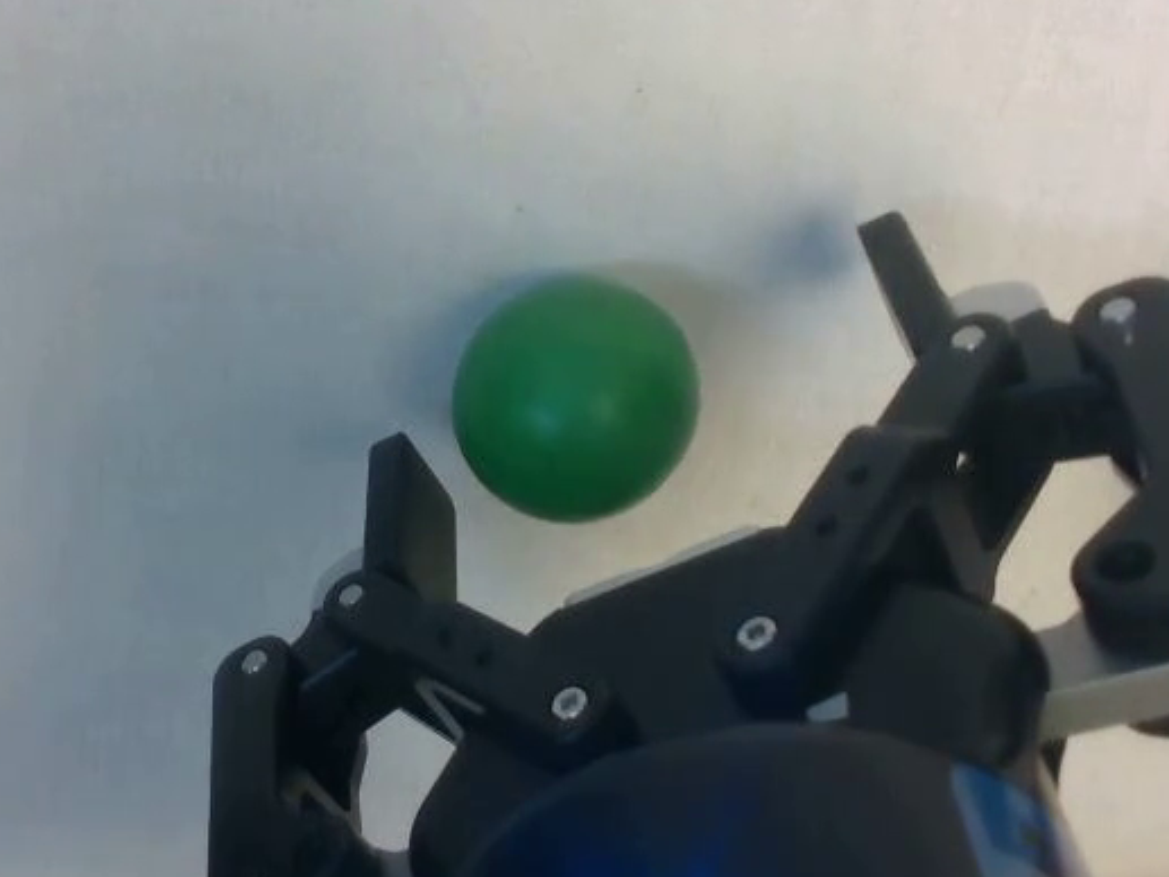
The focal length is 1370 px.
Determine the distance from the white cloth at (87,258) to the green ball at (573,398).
9.8 centimetres
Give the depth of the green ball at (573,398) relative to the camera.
22.6 centimetres
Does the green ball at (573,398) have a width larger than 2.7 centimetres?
Yep
